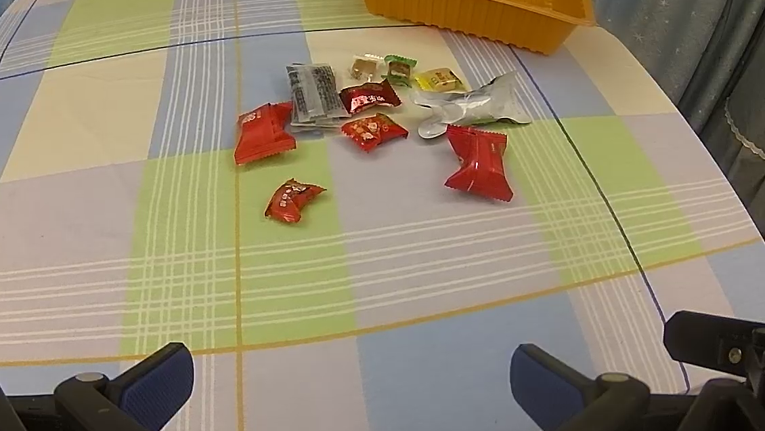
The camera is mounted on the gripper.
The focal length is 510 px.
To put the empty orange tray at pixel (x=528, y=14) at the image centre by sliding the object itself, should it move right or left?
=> Left
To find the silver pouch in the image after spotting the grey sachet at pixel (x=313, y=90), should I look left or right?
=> Right
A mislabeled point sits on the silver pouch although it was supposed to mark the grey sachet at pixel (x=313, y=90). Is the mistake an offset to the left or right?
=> Right
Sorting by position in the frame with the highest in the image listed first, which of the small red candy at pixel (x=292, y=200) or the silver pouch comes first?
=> The silver pouch
